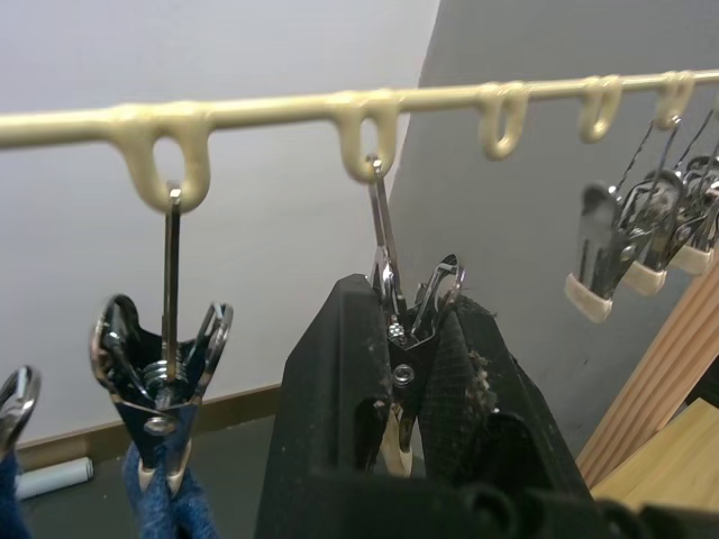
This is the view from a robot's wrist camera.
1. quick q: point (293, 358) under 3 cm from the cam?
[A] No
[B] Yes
[A] No
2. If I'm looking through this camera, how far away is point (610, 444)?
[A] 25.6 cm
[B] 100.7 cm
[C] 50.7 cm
[C] 50.7 cm
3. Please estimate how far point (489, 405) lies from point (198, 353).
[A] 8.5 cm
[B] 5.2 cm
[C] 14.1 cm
[A] 8.5 cm
